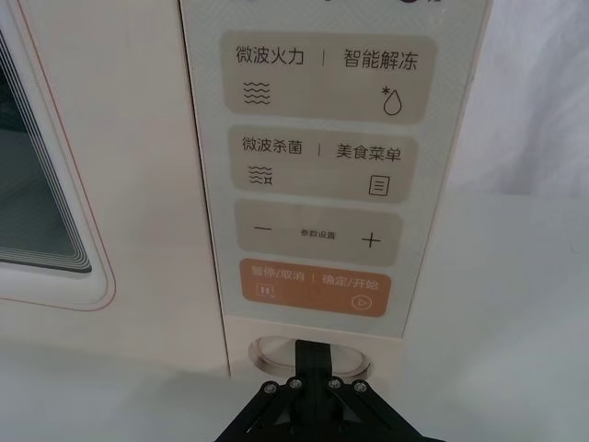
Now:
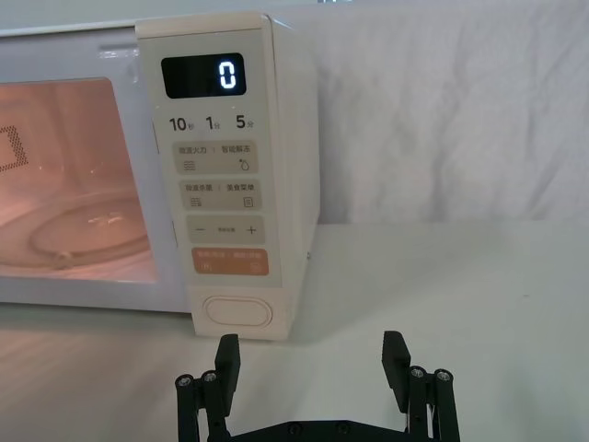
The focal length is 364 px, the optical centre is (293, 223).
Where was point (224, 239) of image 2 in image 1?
[309, 251]
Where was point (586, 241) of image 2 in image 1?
out of view
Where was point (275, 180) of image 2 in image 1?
[455, 144]
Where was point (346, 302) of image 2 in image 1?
[448, 321]
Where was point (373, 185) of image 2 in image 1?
hidden
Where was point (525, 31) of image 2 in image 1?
out of view
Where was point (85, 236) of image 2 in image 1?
hidden
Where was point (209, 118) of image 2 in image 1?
out of view
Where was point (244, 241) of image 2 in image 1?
[350, 258]
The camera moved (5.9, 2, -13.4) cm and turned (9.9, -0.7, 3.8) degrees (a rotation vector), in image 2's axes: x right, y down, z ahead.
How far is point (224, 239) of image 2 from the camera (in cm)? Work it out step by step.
Same point in image 1: (309, 251)
Lens distortion: small
With the camera's turn undone = (309, 251) rotated by (-9.9, 0.7, -3.8) degrees = (318, 314)
Shift in x = 318 - 224 = 94 px
Pixels from centre = 318 - 293 = 25 px
Depth = (focal length × move right - pixels from centre × move ahead) / shift = (364 × 5.9 - 25 × (-13.4)) / 94 = (2147.6 - (-335)) / 94 = 2482.6 / 94 = 26.4 cm
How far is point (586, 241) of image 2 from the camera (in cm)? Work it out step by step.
Same point in image 1: out of view, so can't triangulate
Depth ≈ 44.1 cm
